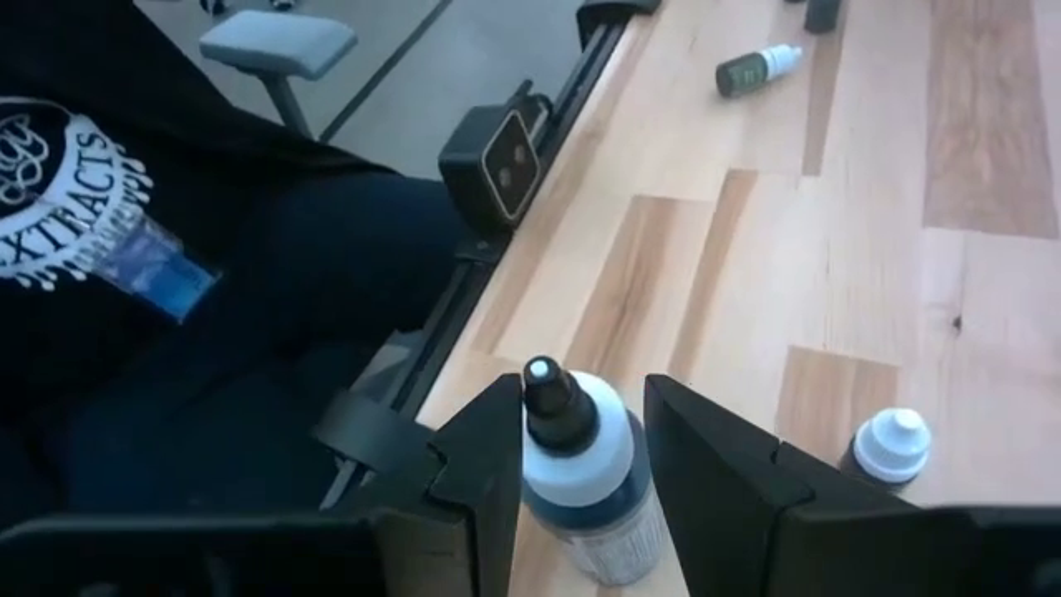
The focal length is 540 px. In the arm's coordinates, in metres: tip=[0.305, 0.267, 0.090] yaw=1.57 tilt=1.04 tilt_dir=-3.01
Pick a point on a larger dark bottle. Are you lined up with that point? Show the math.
Larger dark bottle: pixel (579, 473)
Going straight down, the gripper lands at: (583, 393)
Error right in the image: about -0.004 m
Error up in the image: about -0.011 m
Image right, in the arm's axes = (cos(yaw), sin(yaw)) = (cos(1.57), sin(1.57)) = (0.001, 1.000)
Image up, in the arm's axes = (-sin(yaw), cos(yaw)) = (-1.000, 0.001)
Move = error right * image right + error up * image up = -0.004 * (0.001, 1.000) + (-0.011) * (-1.000, 0.001) = (0.011, -0.004) m
New position = tip + move = (0.305, 0.267) + (0.011, -0.004) = (0.316, 0.263) m
Distance to move = sqrt(0.011^2 + (-0.004)^2) = 0.012 m
Lined up (within 0.02 m)? 0.012 < 0.02, so yes
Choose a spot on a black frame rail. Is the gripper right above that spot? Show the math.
Black frame rail: pixel (574, 103)
Going straight down, the gripper lands at: (583, 393)
Error right in the image: about -0.005 m
Error up in the image: about 0.265 m
Image right, in the arm's axes = (cos(yaw), sin(yaw)) = (cos(1.57), sin(1.57)) = (0.001, 1.000)
Image up, in the arm's axes = (-sin(yaw), cos(yaw)) = (-1.000, 0.001)
Move = error right * image right + error up * image up = -0.005 * (0.001, 1.000) + 0.265 * (-1.000, 0.001) = (-0.265, -0.005) m
New position = tip + move = (0.305, 0.267) + (-0.265, -0.005) = (0.040, 0.262) m
Distance to move = sqrt((-0.265)^2 + (-0.005)^2) = 0.265 m
Lined up (within 0.02 m)? 0.265 >= 0.02, so no
